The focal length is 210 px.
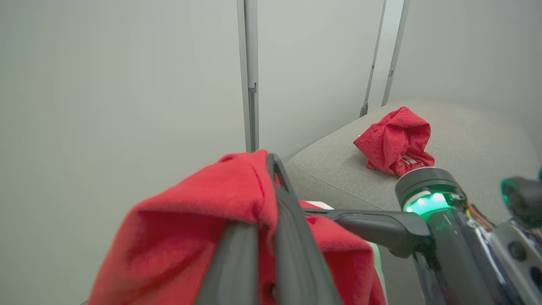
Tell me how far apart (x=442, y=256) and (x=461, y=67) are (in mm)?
1418

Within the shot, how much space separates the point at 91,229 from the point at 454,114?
3.998 feet

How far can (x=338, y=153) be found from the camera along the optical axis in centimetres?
54.3

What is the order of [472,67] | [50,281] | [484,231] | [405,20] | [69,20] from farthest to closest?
[405,20] → [472,67] → [50,281] → [69,20] → [484,231]

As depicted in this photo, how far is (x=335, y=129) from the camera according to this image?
127.3cm

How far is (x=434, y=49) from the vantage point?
3.694 ft

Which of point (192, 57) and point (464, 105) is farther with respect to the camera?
point (464, 105)

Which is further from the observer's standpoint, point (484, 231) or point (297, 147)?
point (297, 147)

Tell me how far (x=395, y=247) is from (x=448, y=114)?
0.944 metres

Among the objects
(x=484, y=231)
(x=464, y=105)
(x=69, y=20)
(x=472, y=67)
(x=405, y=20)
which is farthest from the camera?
(x=405, y=20)

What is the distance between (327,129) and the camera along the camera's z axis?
1.202m

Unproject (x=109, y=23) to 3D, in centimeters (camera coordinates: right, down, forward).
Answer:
(-30.3, -23.1, 37.5)

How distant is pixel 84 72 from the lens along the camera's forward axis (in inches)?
14.55

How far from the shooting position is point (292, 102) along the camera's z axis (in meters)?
0.878

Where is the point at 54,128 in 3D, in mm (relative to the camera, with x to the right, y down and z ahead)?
(-392, -32, 360)

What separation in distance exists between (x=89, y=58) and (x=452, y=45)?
4.995 ft

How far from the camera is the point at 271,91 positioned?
0.763 metres

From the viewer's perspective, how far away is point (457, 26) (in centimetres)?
101.7

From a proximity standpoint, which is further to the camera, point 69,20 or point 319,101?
point 319,101

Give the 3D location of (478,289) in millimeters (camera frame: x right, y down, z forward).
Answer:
(86, 60, 79)

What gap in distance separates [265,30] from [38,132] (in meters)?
0.609

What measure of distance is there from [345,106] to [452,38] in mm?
639

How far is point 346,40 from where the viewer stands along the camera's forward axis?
103.9cm
